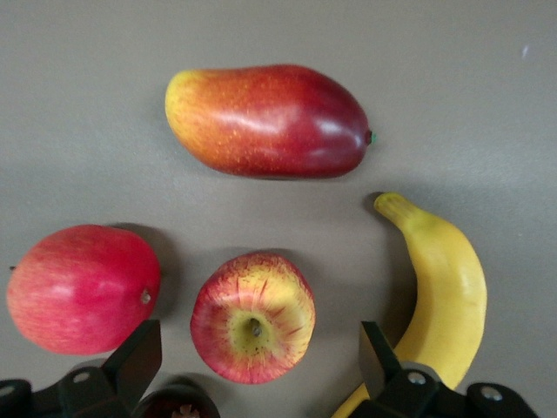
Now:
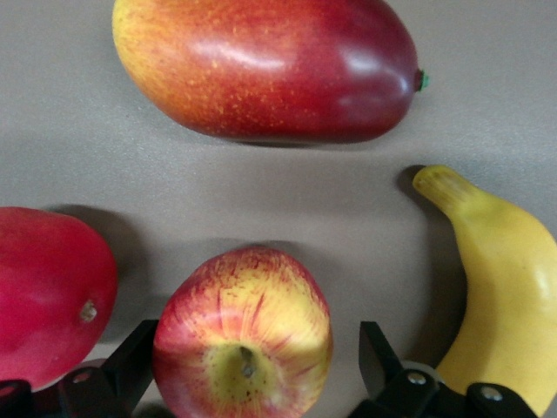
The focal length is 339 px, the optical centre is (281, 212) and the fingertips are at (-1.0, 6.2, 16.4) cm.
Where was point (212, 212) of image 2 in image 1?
[228, 228]
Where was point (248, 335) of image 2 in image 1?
[257, 307]
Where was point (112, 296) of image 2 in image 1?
[158, 287]
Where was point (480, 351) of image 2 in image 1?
[423, 326]
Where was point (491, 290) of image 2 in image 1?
[429, 280]
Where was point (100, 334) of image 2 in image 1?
[149, 315]
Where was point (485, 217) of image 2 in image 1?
[423, 229]
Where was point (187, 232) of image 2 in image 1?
[209, 243]
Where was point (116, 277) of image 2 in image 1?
[159, 274]
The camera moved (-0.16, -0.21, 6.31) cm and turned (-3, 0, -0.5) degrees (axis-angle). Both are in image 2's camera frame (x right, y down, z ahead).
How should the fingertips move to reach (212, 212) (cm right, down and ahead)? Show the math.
In image 1: (228, 228)
Lens distortion: small
Without the rotation = (228, 228) rotated by (3, 0, 0.5) degrees = (228, 210)
Parallax in x = 228 − 212 = 16 px
Pixels from centre = 228 − 281 = -53 px
Depth = (focal length × move right − pixels from centre × move ahead) ÷ parallax = (339 × (-0.16) − (-53) × 6.31) ÷ 16 = (-54.24 − (-334.43)) ÷ 16 = 280.19 ÷ 16 = 17.5 cm
Right of the camera = (x − centre x) × depth ÷ focal length = (212 − 281) × 17.5 ÷ 339 = -3.6 cm
Down from the camera = (y − centre y) × depth ÷ focal length = (212 − 212) × 17.5 ÷ 339 = 0.0 cm
Offset = (right, down, depth) − fingertips = (-3.6, 0.0, 17.5) − (-1.0, 6.2, 16.4) = (-2.6, -6.2, 1.1) cm
Between the fingers? no
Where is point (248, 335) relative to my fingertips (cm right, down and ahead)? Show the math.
In image 1: (257, 307)
Lens distortion: small
Without the rotation = (257, 307) rotated by (3, 0, 0.5) degrees = (257, 288)
Parallax in y = 288 − 335 = -47 px
Pixels from centre = 288 − 212 = 76 px
Depth = (focal length × move down − pixels from centre × move ahead) ÷ parallax = (339 × (-0.21) − 76 × 6.31) ÷ (-47) = (-71.19 − 479.56) ÷ (-47) = -550.75 ÷ (-47) = 11.7 cm
Right of the camera = (x − centre x) × depth ÷ focal length = (248 − 281) × 11.7 ÷ 339 = -1.1 cm
Down from the camera = (y − centre y) × depth ÷ focal length = (335 − 212) × 11.7 ÷ 339 = 4.2 cm
Offset = (right, down, depth) − fingertips = (-1.1, 4.2, 11.7) − (-1.0, 6.2, 16.4) = (-0.1, -2.0, -4.7) cm
Between the fingers? no
